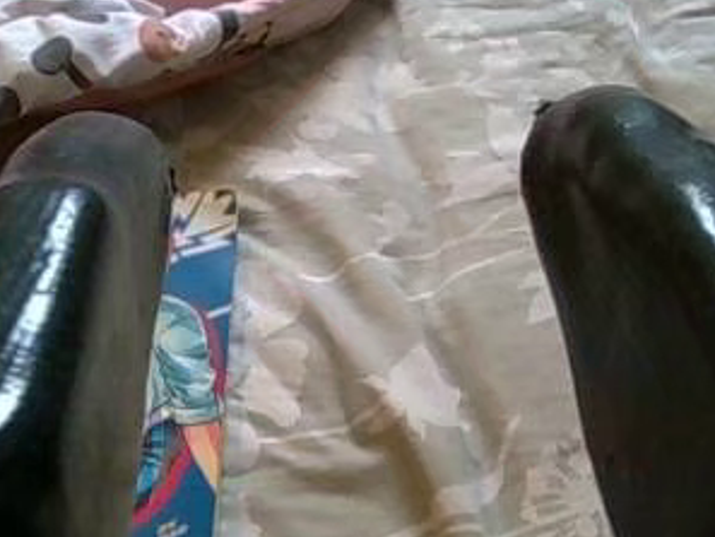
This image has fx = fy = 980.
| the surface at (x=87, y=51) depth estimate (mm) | 421 |
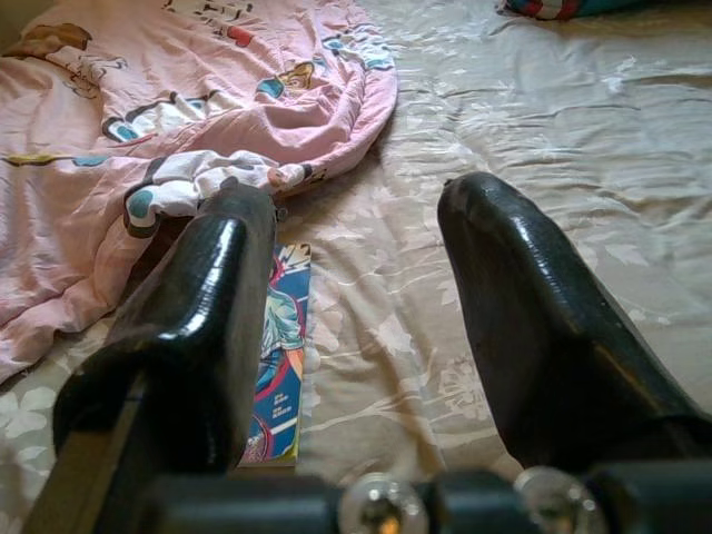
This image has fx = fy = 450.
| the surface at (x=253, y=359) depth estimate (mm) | 81 |
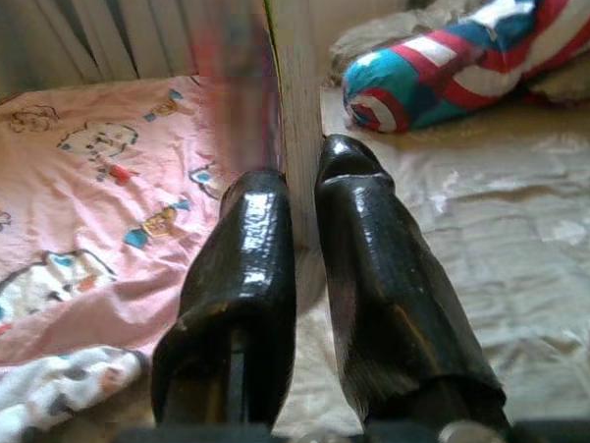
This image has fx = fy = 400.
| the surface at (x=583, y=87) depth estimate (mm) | 937 |
